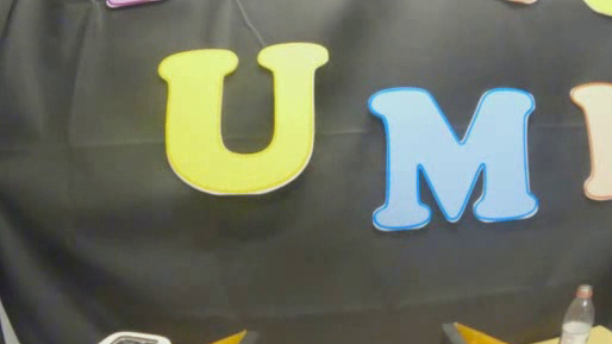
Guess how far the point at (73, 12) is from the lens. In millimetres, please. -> approx. 757 mm
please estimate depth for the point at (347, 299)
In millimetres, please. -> approx. 745 mm
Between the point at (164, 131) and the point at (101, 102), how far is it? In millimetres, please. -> approx. 182 mm
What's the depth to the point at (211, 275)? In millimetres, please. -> approx. 749 mm
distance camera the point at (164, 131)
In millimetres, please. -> approx. 744 mm
